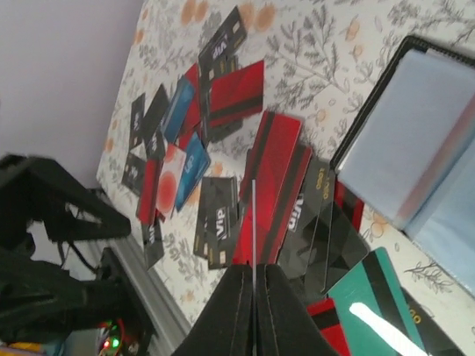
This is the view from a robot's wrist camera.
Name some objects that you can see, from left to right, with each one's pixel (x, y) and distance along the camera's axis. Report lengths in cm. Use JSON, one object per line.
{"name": "black card", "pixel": [133, 177], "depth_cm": 57.8}
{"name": "black card", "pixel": [137, 112], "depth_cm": 61.0}
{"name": "red card", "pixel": [147, 211], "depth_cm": 51.7}
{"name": "black card", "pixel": [152, 235], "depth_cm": 49.5}
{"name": "black card", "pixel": [155, 148], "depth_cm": 53.0}
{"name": "black card", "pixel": [160, 103], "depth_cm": 54.4}
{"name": "blue card", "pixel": [171, 124], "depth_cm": 50.1}
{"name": "red card", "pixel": [192, 118], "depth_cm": 45.6}
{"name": "blue card", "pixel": [197, 161], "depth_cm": 43.1}
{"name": "black card", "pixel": [215, 134], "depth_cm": 41.0}
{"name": "black card", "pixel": [218, 200], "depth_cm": 38.9}
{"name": "black card", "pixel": [232, 33], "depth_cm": 42.0}
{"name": "red card", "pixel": [237, 95], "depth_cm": 38.9}
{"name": "red card", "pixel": [275, 145], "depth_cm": 32.8}
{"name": "black card", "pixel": [293, 259], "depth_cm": 29.0}
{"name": "black card", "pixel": [314, 278], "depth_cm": 27.3}
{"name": "black card", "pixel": [347, 247], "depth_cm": 25.7}

